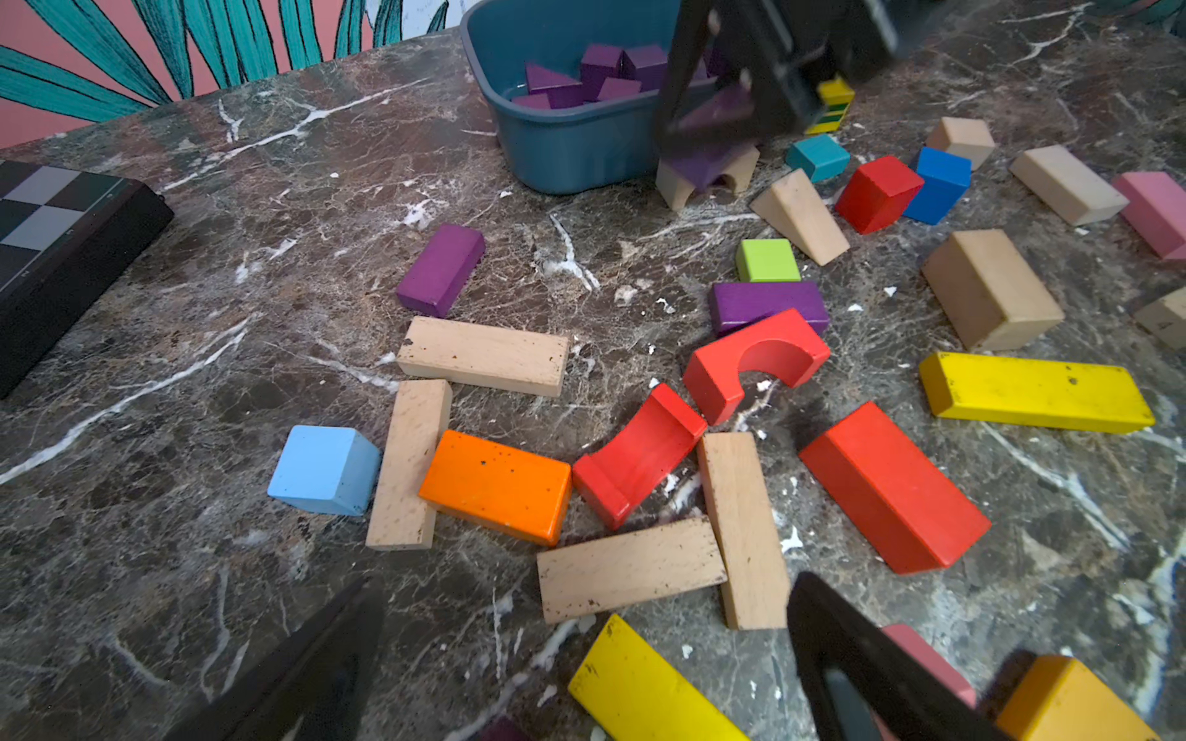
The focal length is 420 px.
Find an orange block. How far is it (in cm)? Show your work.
Location: (497, 484)
Opposite edges: (429, 468), (567, 508)
Span in pixels = sqrt((567 - 429)^2 + (508 - 468)^2) = 144 px
Real span: about 6.1 cm
Depth = focal length * real span / span in pixels = 420 * 6.1 / 144 = 17.8 cm
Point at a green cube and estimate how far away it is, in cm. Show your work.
Location: (767, 259)
Opposite edges: (735, 262), (795, 259)
Span in pixels = sqrt((795 - 735)^2 + (262 - 259)^2) = 60 px
Real span: about 3.5 cm
Depth = focal length * real span / span in pixels = 420 * 3.5 / 60 = 24.5 cm
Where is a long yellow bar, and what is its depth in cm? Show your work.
Location: (1037, 391)
Opposite edges: (1034, 426), (1040, 360)
Span in pixels = sqrt((1040 - 1034)^2 + (426 - 360)^2) = 66 px
Real span: about 3.3 cm
Depth = focal length * real span / span in pixels = 420 * 3.3 / 66 = 21.0 cm
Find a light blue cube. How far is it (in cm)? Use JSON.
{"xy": [324, 468], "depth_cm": 17.7}
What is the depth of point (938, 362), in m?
0.215
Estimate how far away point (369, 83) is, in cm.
38.2
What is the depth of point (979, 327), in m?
0.224
